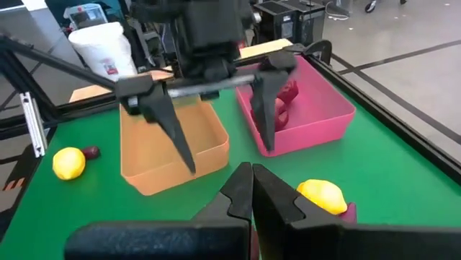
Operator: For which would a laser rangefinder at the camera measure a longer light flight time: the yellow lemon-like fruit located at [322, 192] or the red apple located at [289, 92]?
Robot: the red apple
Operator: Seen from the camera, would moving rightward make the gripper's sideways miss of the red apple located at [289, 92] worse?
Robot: no
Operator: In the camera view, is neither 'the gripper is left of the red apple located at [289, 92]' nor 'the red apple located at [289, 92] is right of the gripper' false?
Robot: yes
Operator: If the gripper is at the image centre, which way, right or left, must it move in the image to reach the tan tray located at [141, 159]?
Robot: left
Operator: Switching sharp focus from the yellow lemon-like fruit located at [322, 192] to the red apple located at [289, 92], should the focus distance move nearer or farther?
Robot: farther
